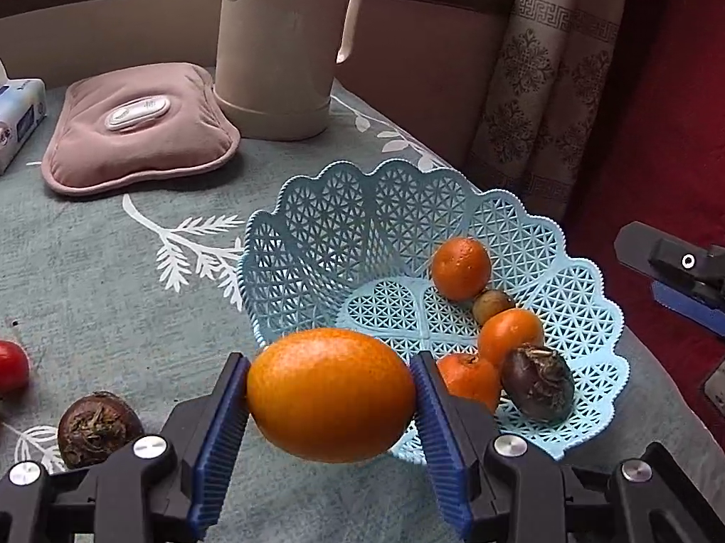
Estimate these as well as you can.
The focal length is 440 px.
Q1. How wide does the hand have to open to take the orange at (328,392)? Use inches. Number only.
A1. 1.7

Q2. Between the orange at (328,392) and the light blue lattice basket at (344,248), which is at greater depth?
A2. light blue lattice basket

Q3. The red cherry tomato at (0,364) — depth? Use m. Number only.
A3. 0.168

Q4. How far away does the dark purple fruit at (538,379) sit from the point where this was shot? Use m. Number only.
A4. 0.184

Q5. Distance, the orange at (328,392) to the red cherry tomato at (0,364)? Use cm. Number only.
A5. 17.9

